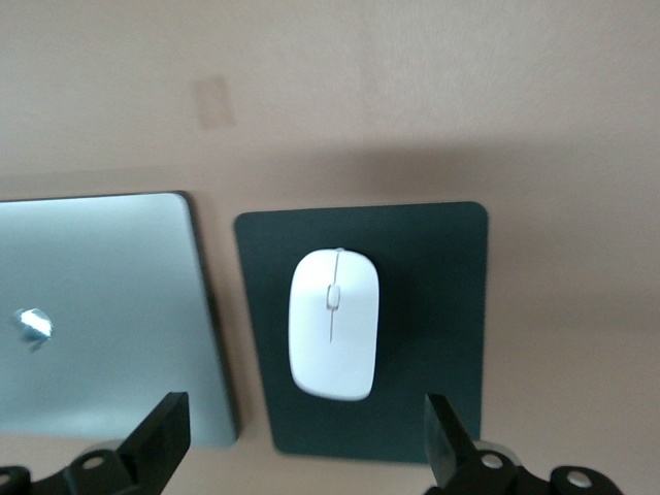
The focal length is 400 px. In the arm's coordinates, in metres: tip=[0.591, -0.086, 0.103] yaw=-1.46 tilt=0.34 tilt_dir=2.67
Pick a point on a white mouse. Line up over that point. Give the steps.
White mouse: at (333, 301)
Going straight down, the gripper lands at: (344, 299)
Offset right in the image ≈ -0.006 m
Offset up in the image ≈ -0.001 m
Image right, in the arm's axes = (cos(yaw), sin(yaw)) = (cos(-1.46), sin(-1.46)) = (0.111, -0.994)
Image up, in the arm's axes = (-sin(yaw), cos(yaw)) = (0.994, 0.111)
Move = offset right * image right + offset up * image up = -0.006 * (0.111, -0.994) + (-0.001) * (0.994, 0.111) = (-0.002, 0.006) m
Target = tip + move = (0.591, -0.086) + (-0.002, 0.006) = (0.589, -0.080) m
Distance to move = sqrt((-0.002)^2 + 0.006^2) = 0.006 m
Lined up already (within 0.02 m)? 0.006 < 0.02, so yes
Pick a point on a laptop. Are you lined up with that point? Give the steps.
Laptop: at (106, 322)
Going straight down, the gripper lands at: (344, 299)
Offset right in the image ≈ -0.182 m
Offset up in the image ≈ -0.036 m
Image right, in the arm's axes = (cos(yaw), sin(yaw)) = (cos(-1.46), sin(-1.46)) = (0.111, -0.994)
Image up, in the arm's axes = (-sin(yaw), cos(yaw)) = (0.994, 0.111)
Move = offset right * image right + offset up * image up = -0.182 * (0.111, -0.994) + (-0.036) * (0.994, 0.111) = (-0.056, 0.177) m
Target = tip + move = (0.591, -0.086) + (-0.056, 0.177) = (0.535, 0.091) m
Distance to move = sqrt((-0.056)^2 + 0.177^2) = 0.186 m
Lined up (within 0.02 m)? 0.186 >= 0.02, so no
